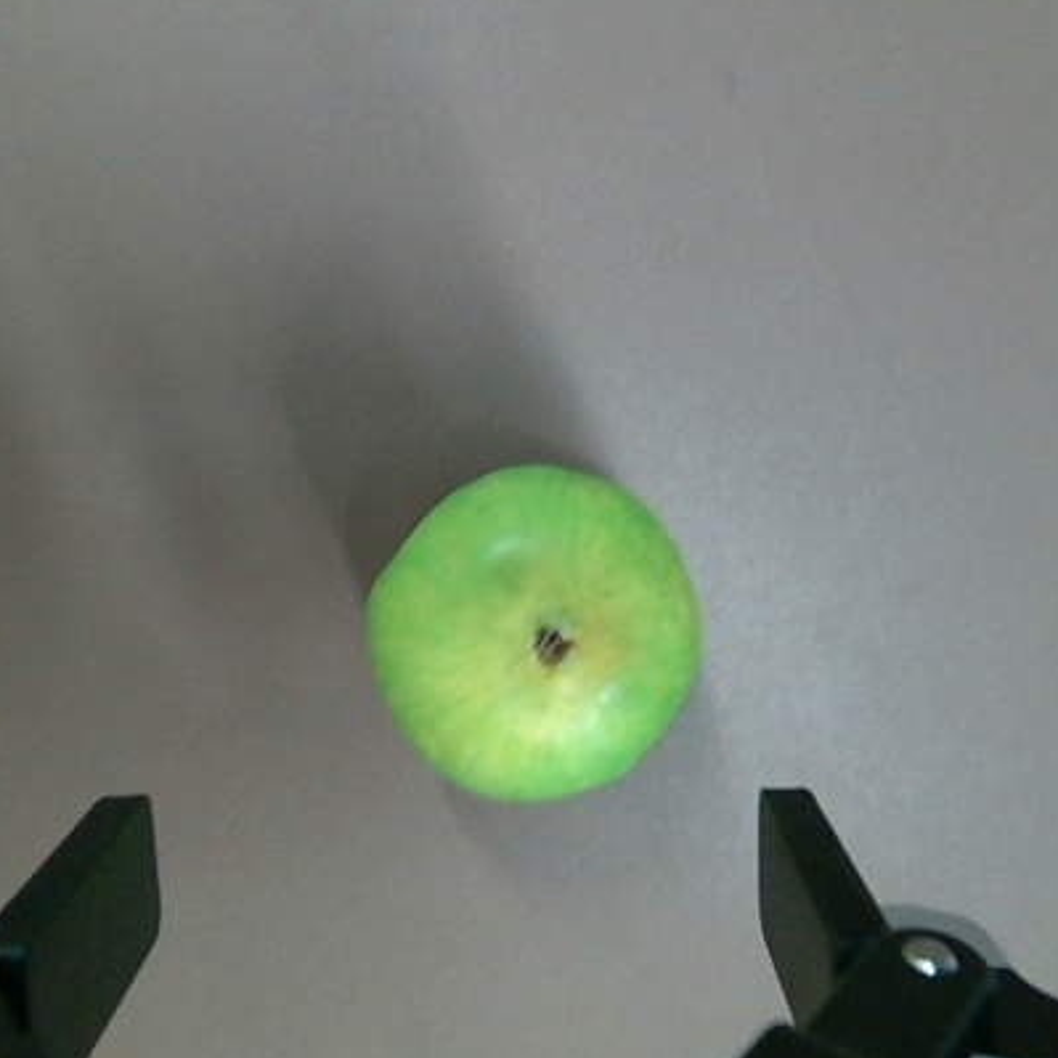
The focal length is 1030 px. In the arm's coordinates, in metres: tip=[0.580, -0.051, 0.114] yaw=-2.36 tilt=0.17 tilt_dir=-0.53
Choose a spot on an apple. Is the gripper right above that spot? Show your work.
Apple: pixel (534, 629)
Spot straight below the gripper: (484, 732)
Offset right in the picture ≈ 0.011 m
Offset up in the picture ≈ 0.021 m
Picture right, in the arm's axes = (cos(yaw), sin(yaw)) = (cos(-2.36), sin(-2.36)) = (-0.710, -0.704)
Picture up, in the arm's axes = (-sin(yaw), cos(yaw)) = (0.704, -0.710)
Move = offset right * picture right + offset up * picture up = 0.011 * (-0.710, -0.704) + 0.021 * (0.704, -0.710) = (0.007, -0.023) m
Goal = tip + move = (0.580, -0.051) + (0.007, -0.023) = (0.587, -0.074) m
Length of the move = sqrt(0.007^2 + (-0.023)^2) = 0.024 m
Lined up (within 0.02 m)? 0.024 >= 0.02, so no
